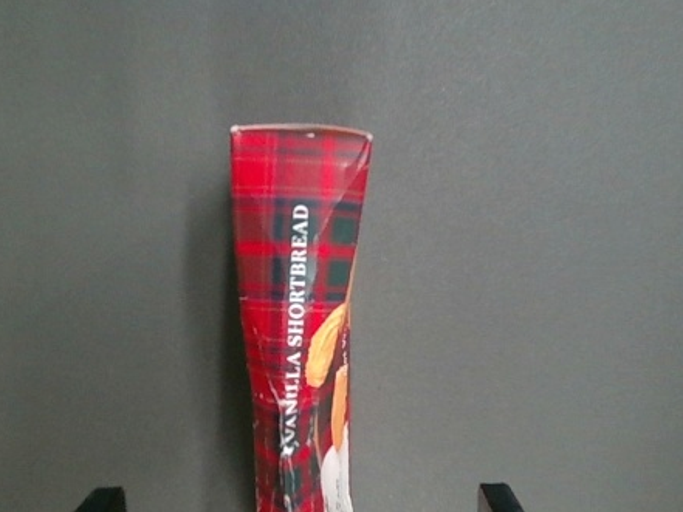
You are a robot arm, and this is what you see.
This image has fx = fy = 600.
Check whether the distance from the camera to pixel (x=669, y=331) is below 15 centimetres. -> No.
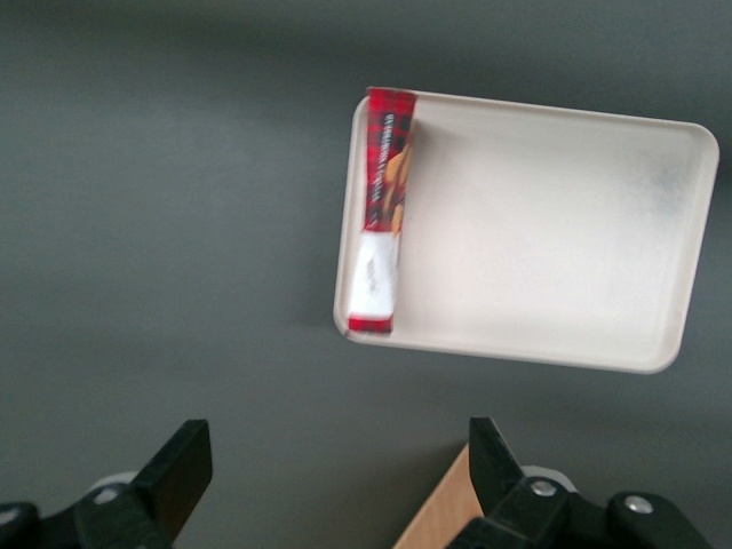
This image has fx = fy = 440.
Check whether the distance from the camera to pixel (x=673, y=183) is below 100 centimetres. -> Yes.
